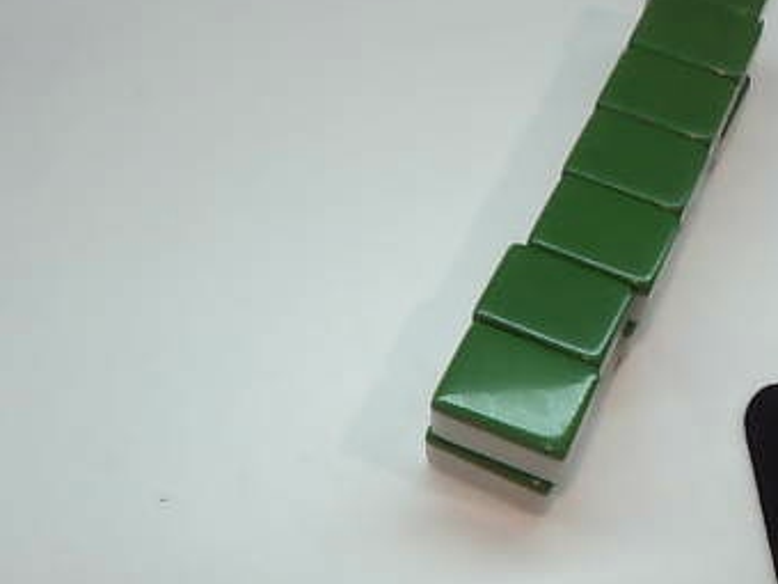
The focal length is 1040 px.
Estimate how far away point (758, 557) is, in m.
0.332
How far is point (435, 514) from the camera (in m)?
0.336
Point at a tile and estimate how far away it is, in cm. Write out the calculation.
Pixel: (662, 90)
Opposite edges: (614, 73), (731, 112)
Size in pixels = √((731 - 614)² + (112 - 73)²) = 123 px
Actual size ≈ 4.4 cm
Distance = focal length · actual size / size in pixels = 1040 · 4.4 / 123 = 37.2 cm
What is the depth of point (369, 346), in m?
0.366
